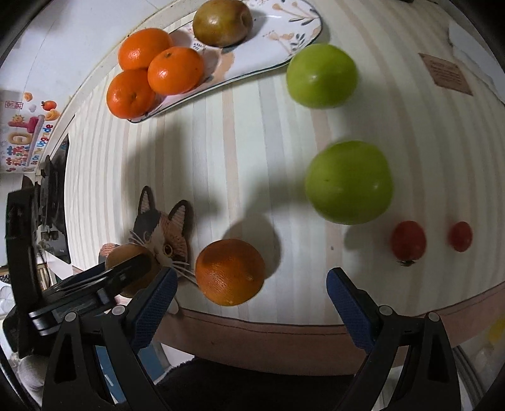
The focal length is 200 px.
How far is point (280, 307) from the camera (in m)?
0.171
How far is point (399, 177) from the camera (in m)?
0.128
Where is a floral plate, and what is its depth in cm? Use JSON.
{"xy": [258, 53], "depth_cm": 15.7}
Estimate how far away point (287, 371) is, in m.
0.171
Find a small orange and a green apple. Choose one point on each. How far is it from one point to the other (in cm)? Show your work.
Small orange: pixel (230, 267), depth ≈ 13.3 cm
Green apple: pixel (347, 179), depth ≈ 10.2 cm
Gap across the image ≈ 9.0 cm
Depth gap = 13.3 - 10.2 = 3.1 cm
Total distance = √(gap across the image² + depth gap²) = √(9.0² + 3.1²) = 9.5 cm
